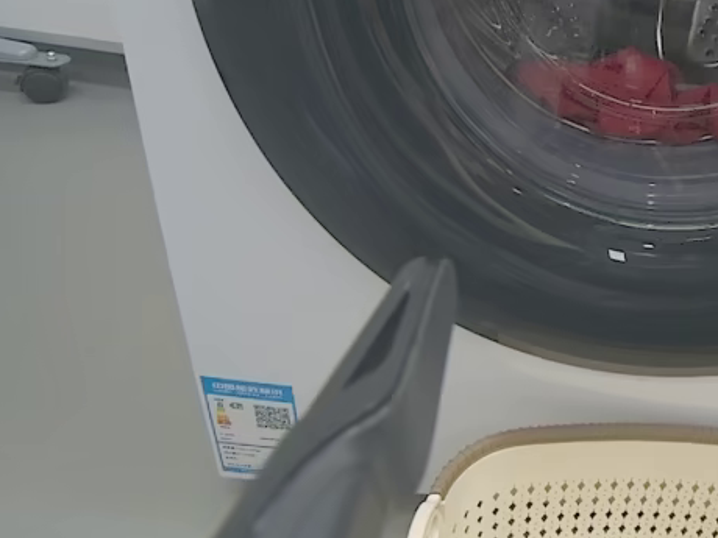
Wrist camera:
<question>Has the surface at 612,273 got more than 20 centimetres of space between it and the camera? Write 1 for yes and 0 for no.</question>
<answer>1</answer>
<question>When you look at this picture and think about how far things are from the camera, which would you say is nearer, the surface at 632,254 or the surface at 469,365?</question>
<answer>It looks like the surface at 632,254 is nearer.</answer>
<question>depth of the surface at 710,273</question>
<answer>39.6 centimetres, roughly.</answer>
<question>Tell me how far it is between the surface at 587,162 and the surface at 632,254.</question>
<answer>Just about 6.2 centimetres.</answer>
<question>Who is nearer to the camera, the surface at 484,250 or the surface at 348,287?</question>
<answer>The surface at 484,250 is the nearer one.</answer>
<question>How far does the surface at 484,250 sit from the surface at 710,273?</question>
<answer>The distance is about 12.9 centimetres.</answer>
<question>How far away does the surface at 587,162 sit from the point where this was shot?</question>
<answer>It's about 43.0 centimetres away.</answer>
